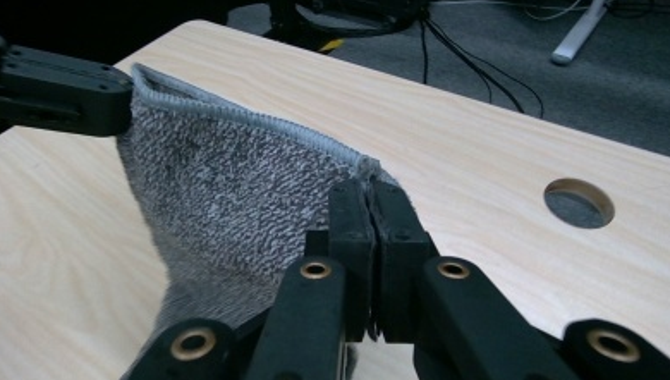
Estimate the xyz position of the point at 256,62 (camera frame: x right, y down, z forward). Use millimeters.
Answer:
(-97, -159, 463)

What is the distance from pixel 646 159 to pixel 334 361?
0.381 m

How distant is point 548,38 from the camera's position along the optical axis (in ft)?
5.060

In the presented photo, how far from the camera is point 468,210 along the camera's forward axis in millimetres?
300

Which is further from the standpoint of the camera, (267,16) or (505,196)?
(267,16)

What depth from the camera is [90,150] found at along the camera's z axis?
0.386 metres

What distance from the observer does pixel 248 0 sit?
5.555 ft

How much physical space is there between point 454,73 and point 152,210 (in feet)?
4.853

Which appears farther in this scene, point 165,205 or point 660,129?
point 660,129

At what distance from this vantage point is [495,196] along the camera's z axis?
306 millimetres

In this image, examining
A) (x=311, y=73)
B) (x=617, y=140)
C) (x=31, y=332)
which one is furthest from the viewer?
(x=617, y=140)

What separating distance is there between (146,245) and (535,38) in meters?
1.729

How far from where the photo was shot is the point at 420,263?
2.95 inches

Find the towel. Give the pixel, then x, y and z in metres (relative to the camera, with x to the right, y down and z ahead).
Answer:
(234, 186), at (-0.035, -0.001, 0.128)

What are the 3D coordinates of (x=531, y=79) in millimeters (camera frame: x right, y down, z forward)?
(735, -411, 1389)

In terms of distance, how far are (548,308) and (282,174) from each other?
220 mm

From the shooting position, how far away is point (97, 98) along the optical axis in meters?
0.137

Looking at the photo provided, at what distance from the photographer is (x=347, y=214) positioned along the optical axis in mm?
86
